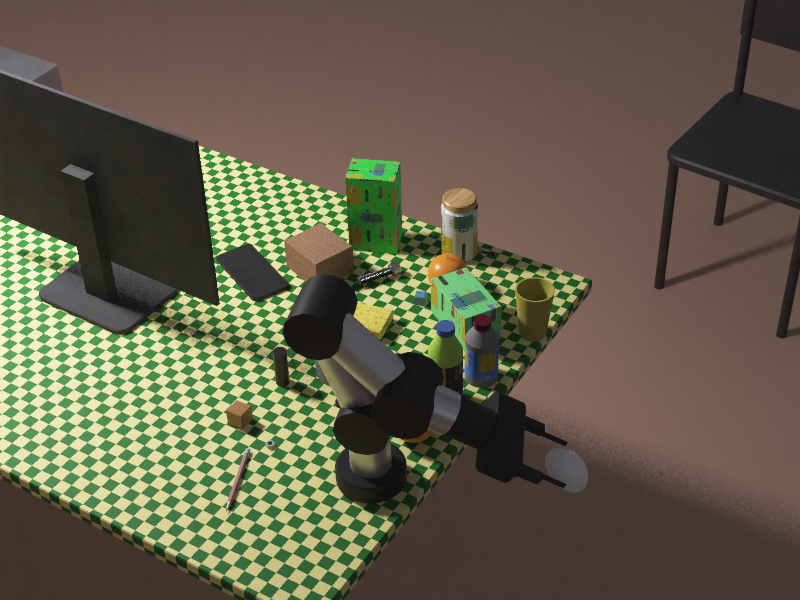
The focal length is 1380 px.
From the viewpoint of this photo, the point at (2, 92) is 2.41 metres away.
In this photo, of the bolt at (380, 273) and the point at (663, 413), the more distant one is the point at (663, 413).
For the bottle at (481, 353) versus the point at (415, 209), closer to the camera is the bottle at (481, 353).
